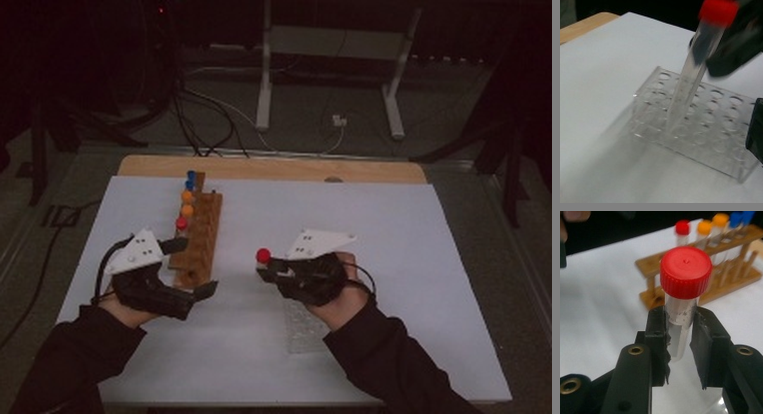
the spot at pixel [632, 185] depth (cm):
26.2
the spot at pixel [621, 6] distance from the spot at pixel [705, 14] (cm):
144.0
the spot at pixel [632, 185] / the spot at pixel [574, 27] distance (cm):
49.5
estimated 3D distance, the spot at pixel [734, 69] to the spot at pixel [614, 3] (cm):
149.1
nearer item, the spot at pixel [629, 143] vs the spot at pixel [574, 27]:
spot at pixel [629, 143]
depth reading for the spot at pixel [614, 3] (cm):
146.6
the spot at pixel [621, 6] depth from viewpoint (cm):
143.3
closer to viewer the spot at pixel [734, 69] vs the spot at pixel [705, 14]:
spot at pixel [705, 14]
